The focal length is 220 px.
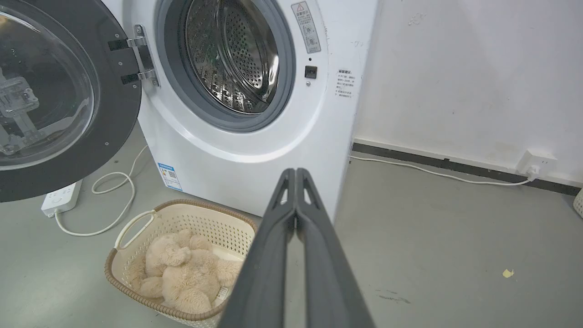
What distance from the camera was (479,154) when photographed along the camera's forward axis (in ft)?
2.84

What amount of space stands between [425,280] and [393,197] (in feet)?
1.01

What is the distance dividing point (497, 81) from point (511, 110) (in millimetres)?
123

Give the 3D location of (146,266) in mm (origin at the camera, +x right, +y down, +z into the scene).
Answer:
(-329, 242, 506)

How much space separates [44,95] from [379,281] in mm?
823

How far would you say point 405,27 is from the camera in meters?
0.73

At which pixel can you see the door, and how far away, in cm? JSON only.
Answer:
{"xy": [58, 91], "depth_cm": 39.4}

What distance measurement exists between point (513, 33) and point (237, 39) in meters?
0.86

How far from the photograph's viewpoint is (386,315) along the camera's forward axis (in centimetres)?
51.2

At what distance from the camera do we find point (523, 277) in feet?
1.87

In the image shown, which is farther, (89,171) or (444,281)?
(444,281)

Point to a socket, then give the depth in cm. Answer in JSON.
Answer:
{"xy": [536, 161], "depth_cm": 77.2}

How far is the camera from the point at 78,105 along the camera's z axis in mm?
420

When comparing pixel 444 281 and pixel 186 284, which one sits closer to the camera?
pixel 186 284

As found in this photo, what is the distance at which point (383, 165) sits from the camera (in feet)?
3.22

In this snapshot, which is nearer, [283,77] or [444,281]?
[283,77]

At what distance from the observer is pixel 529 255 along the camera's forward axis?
0.62 m

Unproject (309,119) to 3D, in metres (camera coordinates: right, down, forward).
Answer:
(0.040, -0.088, 0.465)

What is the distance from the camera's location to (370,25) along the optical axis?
327 mm
